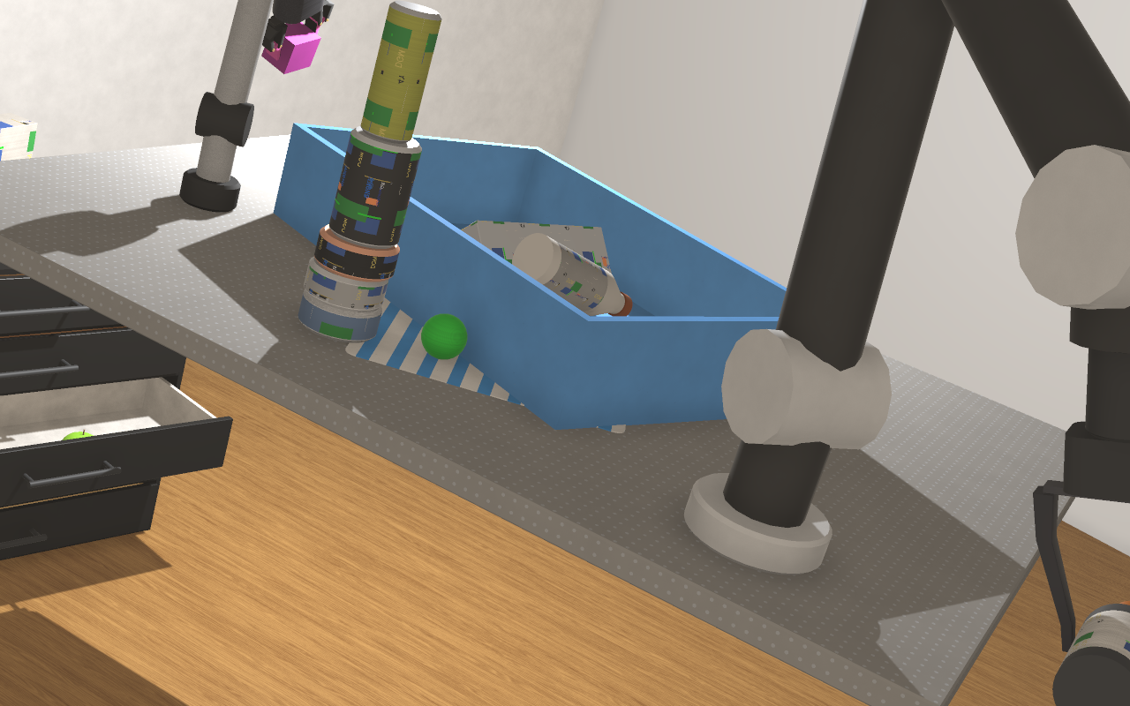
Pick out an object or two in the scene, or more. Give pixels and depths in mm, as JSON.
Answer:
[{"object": "ball", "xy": [444, 336], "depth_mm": 1592}]

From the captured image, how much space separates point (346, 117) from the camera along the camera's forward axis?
4706mm

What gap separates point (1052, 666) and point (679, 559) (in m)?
2.499

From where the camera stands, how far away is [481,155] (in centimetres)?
209.0

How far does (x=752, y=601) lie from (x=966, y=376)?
11.445 feet

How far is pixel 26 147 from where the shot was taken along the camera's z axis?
2580 millimetres

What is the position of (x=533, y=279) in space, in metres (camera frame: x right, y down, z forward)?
(-0.032, -0.076, 1.570)

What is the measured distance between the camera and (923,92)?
1276 mm

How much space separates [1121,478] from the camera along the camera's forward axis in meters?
1.009

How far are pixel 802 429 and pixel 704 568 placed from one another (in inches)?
5.87

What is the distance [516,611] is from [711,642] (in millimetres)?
428

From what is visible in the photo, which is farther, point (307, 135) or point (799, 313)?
point (307, 135)

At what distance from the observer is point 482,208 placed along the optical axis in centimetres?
213.2

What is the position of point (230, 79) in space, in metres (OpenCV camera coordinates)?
(-0.404, -0.330, 1.842)

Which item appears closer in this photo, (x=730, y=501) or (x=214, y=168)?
(x=730, y=501)

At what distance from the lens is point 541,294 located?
5.068ft

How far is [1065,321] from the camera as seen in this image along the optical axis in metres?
4.412
